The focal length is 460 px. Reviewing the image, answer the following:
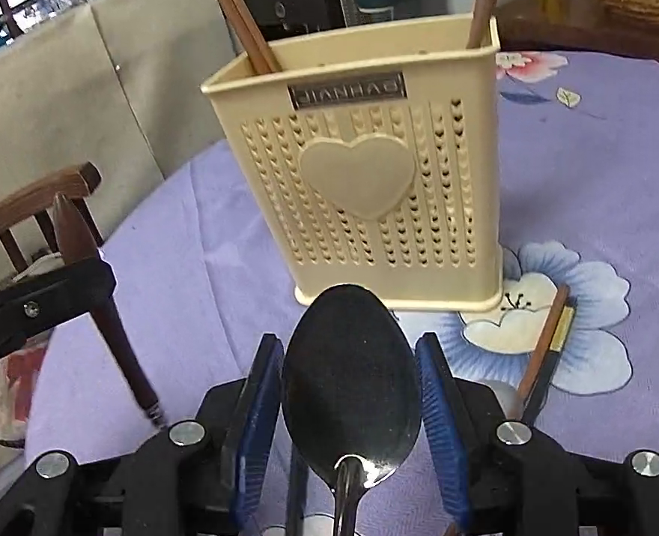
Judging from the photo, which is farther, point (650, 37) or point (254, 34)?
point (650, 37)

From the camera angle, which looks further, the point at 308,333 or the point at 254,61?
the point at 254,61

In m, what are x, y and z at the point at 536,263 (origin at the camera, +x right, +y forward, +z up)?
(0.134, 0.278, 0.001)

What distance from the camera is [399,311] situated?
0.281 metres

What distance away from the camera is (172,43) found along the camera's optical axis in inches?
36.80

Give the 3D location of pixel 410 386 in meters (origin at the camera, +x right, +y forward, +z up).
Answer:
(0.020, 0.111, -0.030)

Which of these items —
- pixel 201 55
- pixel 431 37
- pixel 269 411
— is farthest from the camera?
pixel 201 55

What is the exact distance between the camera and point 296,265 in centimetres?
28.6

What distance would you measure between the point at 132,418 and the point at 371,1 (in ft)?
2.672

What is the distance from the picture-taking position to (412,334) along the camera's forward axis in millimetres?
265

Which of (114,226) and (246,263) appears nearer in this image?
(246,263)

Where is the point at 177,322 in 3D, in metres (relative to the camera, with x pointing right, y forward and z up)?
(-0.111, 0.324, -0.041)

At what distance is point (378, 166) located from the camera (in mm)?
214

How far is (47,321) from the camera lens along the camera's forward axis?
5.28 inches

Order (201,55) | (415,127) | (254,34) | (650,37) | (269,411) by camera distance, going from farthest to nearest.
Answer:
(201,55) > (650,37) > (254,34) > (415,127) > (269,411)

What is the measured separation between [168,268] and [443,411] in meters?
0.329

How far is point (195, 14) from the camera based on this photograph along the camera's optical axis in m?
0.938

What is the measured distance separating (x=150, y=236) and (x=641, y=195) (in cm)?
43.5

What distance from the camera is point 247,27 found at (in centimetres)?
24.1

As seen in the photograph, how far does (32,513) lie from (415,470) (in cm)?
18.0

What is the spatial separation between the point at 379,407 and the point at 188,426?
0.046 meters

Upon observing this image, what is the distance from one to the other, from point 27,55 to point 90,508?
39.92 inches

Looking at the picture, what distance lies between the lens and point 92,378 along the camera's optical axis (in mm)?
299
